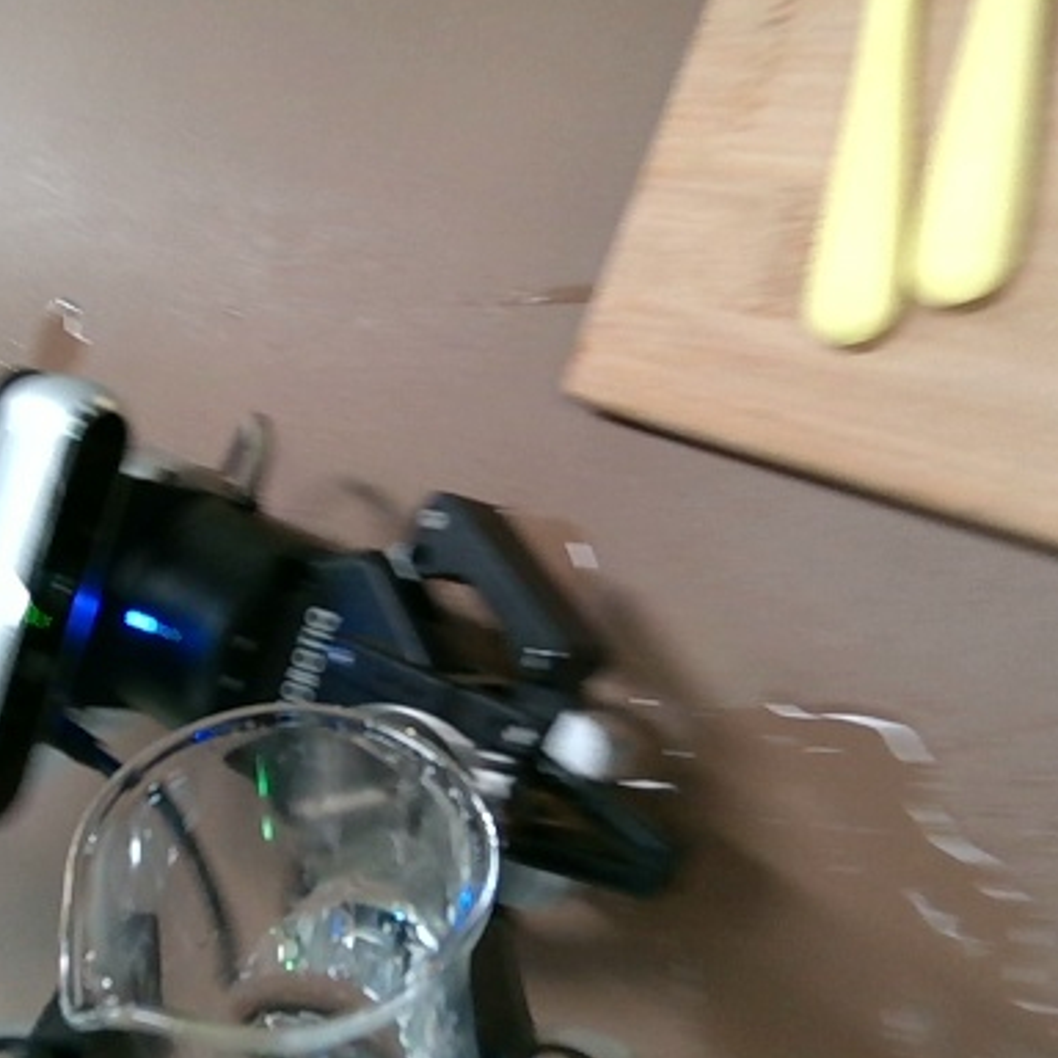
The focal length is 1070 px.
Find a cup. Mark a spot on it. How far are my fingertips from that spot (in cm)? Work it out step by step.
Where the fingertips would meet: at (308, 976), depth ~ 16.4 cm
Cup: at (282, 872), depth ~ 15.9 cm
Ahead = object depth - fingertip depth = 15.9 - 16.4 = -0.5 cm
Right of the fingertips ~ -0.4 cm
Down from the fingertips ~ -1.7 cm
Total distance = sqrt(ahead**2 + right**2 + down**2) = sqrt((-0.5)**2 + (-0.4)**2 + (-1.7)**2) = 1.8 cm
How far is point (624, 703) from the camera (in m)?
0.322
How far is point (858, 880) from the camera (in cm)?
27.0
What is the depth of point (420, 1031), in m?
0.131
